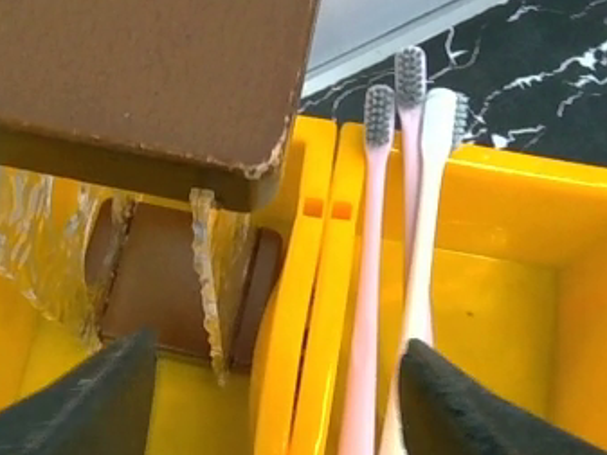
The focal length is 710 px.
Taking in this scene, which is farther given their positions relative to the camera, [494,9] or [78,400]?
[494,9]

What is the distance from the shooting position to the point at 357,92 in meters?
0.35

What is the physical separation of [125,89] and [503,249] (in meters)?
0.22

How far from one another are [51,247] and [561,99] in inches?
10.27

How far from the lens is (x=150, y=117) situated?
0.384 ft

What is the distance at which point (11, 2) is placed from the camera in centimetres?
12.3

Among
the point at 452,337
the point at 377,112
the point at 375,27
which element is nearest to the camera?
the point at 377,112

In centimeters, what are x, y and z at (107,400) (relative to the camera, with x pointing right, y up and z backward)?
(-3.2, -2.8, -11.2)

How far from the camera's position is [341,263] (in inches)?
9.10

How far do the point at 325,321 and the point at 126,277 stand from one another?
3.90 inches

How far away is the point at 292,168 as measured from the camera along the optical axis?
0.25 metres

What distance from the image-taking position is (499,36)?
0.37 meters

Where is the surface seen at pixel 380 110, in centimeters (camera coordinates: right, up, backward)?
(2.5, 3.8, -23.6)

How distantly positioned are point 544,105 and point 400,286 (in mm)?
145

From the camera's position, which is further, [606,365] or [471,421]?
[606,365]

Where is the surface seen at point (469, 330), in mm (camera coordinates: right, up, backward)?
(71, -44, -303)

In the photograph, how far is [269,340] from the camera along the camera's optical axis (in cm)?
22.2

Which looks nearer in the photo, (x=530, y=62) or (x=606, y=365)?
(x=606, y=365)

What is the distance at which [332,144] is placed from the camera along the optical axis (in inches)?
9.67

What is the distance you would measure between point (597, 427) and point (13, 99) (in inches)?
8.81

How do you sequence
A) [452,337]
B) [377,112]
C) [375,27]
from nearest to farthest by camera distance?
[377,112] < [452,337] < [375,27]

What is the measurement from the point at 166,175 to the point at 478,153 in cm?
15.6

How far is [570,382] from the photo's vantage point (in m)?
0.28
